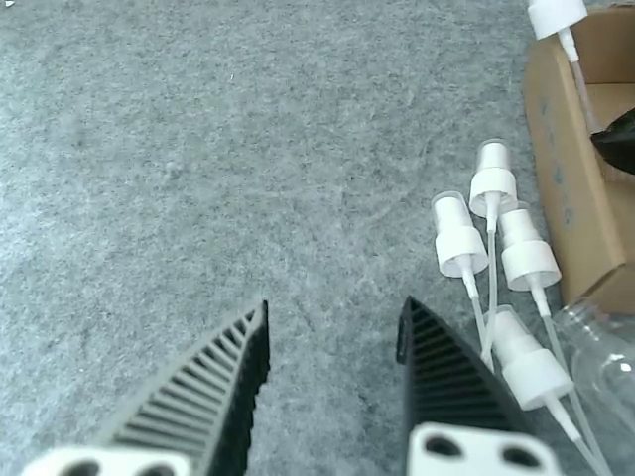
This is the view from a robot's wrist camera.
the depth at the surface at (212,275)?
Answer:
22.0 centimeters.
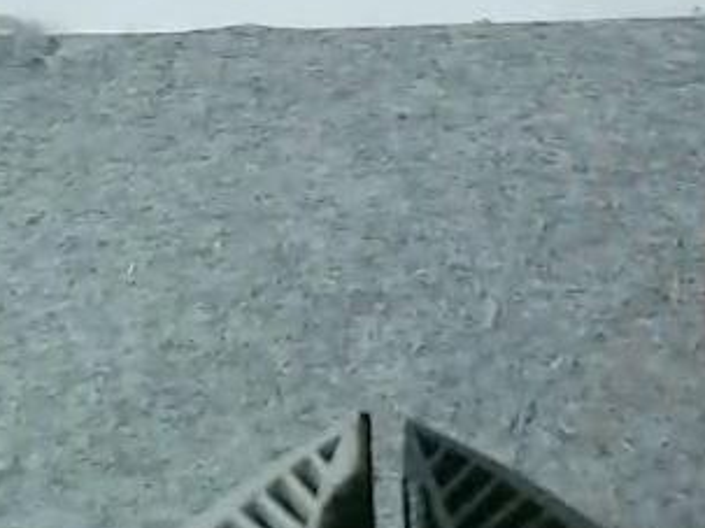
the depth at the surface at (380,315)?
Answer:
35.1 centimeters.
